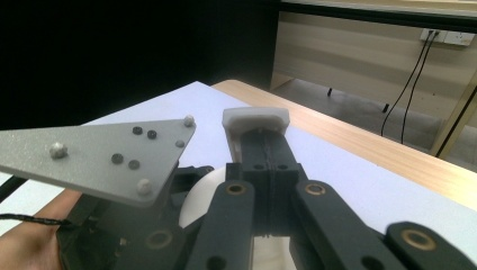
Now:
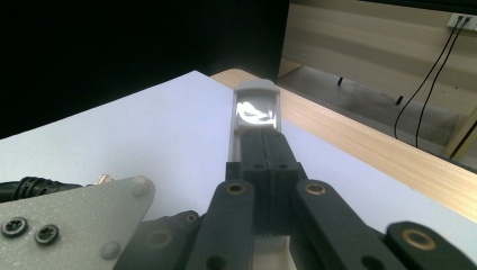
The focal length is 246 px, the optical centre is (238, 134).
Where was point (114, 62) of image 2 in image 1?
[121, 77]
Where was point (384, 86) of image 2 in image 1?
[369, 94]
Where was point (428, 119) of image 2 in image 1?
[412, 125]
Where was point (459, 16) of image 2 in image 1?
[429, 30]
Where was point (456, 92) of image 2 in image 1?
[433, 98]
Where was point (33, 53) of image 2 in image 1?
[52, 71]
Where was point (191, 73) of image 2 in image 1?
[194, 84]
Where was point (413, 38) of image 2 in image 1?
[392, 50]
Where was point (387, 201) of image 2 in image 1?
[357, 175]
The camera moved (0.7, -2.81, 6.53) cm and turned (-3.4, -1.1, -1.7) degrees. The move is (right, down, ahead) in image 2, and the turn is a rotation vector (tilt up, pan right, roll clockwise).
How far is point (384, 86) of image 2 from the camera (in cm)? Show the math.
Match in image 1: (369, 94)
Lens distortion: small
Corrected for the turn = (369, 94) rotated by (3.4, 1.1, 1.7) degrees = (378, 82)
Disparity in x = 378 - 384 = -6 px, too small to triangulate
Depth ~ 126.5 cm
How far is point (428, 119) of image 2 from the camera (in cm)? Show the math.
Match in image 1: (412, 125)
Lens distortion: small
Corrected for the turn = (412, 125) rotated by (3.4, 1.1, 1.7) degrees = (420, 115)
Disparity in x = 420 - 428 = -8 px, too small to triangulate
Depth ~ 147.9 cm
